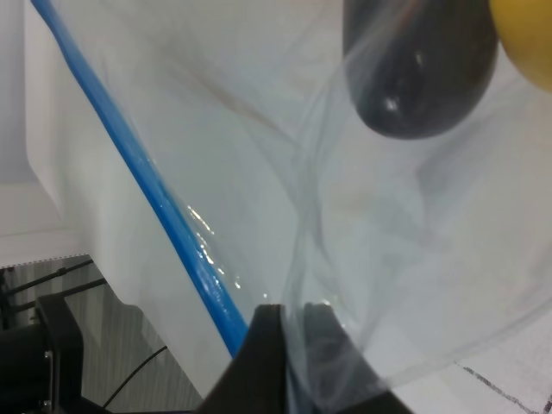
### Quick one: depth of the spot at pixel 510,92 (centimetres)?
Around 21 centimetres

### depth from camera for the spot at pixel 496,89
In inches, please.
Around 8 inches

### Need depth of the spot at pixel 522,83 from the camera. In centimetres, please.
Around 20 centimetres

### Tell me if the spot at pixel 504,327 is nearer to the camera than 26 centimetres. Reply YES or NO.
YES

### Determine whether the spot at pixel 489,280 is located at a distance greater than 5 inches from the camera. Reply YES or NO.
YES

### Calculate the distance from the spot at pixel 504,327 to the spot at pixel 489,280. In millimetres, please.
Around 130 millimetres

